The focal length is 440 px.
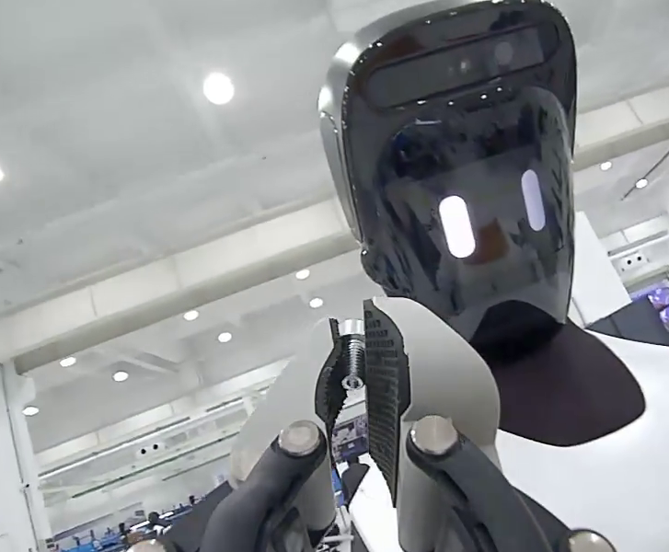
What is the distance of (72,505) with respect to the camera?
5.594 meters

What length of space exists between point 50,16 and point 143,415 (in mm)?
4875

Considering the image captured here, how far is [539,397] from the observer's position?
25.1cm

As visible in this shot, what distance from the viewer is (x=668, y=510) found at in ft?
0.545

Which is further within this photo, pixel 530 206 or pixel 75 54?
pixel 75 54

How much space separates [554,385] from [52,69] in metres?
3.790

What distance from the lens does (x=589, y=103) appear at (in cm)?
463.7

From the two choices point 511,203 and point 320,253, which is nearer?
point 511,203

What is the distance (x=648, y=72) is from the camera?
4.405 meters

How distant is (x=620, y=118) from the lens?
4.583 m

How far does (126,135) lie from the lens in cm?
372.7

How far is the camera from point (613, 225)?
5.736 meters

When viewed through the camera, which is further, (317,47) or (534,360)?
(317,47)

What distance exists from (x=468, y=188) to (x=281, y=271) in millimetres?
4487

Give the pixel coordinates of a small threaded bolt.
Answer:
(351, 362)

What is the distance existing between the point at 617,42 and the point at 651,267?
291.1cm

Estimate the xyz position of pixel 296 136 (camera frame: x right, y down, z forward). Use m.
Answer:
(-0.365, -1.194, 4.105)

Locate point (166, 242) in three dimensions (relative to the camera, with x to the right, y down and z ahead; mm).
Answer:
(-1732, -305, 4758)
